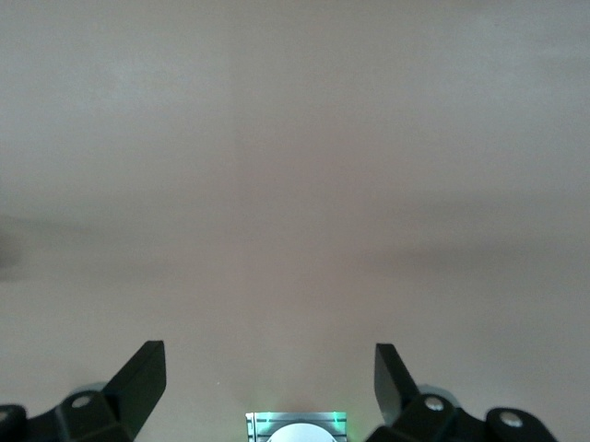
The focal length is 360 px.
(1) Checking: how far is the spot at pixel (441,129) from my camera right now? Measure in centimeters.
Solution: 54.1
(2) Q: distance between the spot at pixel (528,219) and the spot at pixel (143,299)? Measure in centimeters.
Solution: 66.6
(3) Could you estimate how far the spot at pixel (478,378) is from the camera? Measure in centimeters.
Solution: 65.6
(4) what depth is the spot at pixel (28,157) at
Measure in centimeters.
Solution: 56.6
(5) What is the true 3D distance from the spot at pixel (210,301) to the spot at pixel (441,129)? Measure in centimeters.
Solution: 47.4
(6) What's the range from the camera to the spot at pixel (34,338)? Measure in centimeters.
Solution: 65.3
(7) Please estimate how far the spot at pixel (34,338) lies from the spot at pixel (28,157). Measure in centimeters.
Solution: 33.6
